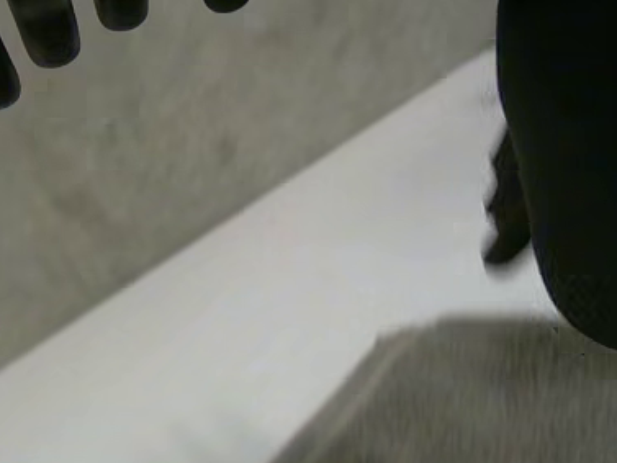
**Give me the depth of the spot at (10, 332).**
About 63.3 centimeters.

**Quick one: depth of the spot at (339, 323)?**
About 44.4 centimeters.

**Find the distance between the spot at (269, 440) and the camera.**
About 36.2 centimeters.

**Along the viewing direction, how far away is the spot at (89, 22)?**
About 64.1 centimeters.

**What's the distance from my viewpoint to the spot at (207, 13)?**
About 71.4 centimeters.

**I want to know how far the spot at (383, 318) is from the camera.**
About 42.9 centimeters.

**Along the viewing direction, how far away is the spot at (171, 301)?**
About 59.8 centimeters.

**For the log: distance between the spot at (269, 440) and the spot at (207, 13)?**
About 51.3 centimeters.

